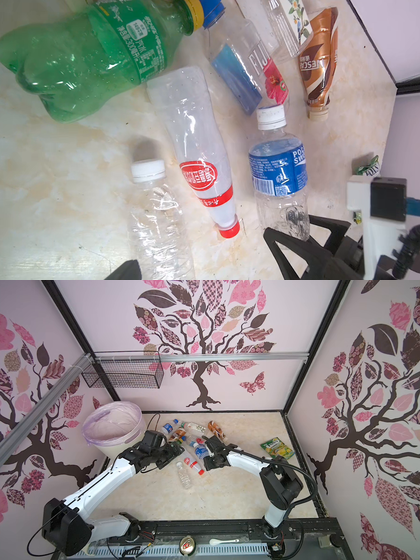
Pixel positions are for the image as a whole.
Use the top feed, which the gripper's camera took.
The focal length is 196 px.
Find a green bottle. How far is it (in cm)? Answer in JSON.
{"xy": [84, 54], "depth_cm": 13.8}
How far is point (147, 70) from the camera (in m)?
0.17
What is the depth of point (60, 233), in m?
0.18
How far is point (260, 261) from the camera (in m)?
0.34
